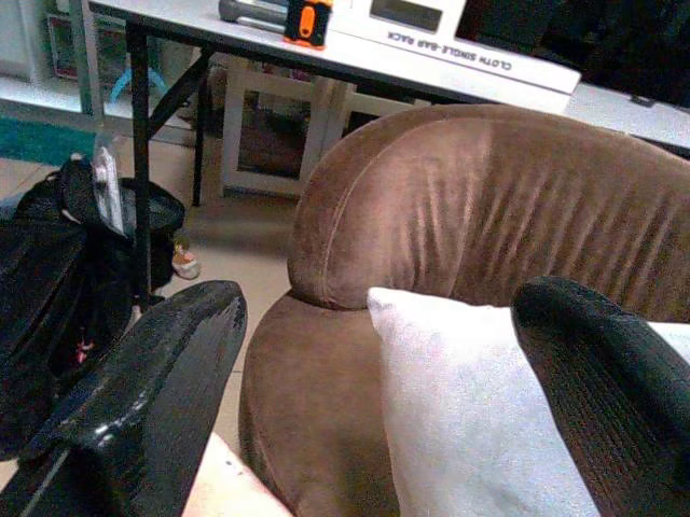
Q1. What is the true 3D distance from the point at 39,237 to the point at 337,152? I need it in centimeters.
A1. The distance of the point at 39,237 from the point at 337,152 is about 71.1cm.

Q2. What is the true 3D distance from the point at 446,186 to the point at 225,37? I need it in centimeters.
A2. The distance of the point at 446,186 from the point at 225,37 is about 47.2cm.

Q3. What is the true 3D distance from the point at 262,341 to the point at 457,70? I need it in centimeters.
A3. The distance of the point at 262,341 from the point at 457,70 is about 78.4cm.

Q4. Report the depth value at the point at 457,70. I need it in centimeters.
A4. Looking through the camera, the point at 457,70 is about 104.7cm away.

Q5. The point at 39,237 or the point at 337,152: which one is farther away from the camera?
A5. Looking at the point at 39,237 and the point at 337,152, the one further back is the point at 39,237.

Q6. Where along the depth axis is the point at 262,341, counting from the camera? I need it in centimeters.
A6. Judging by eye, the point at 262,341 is 68.3cm from the camera.

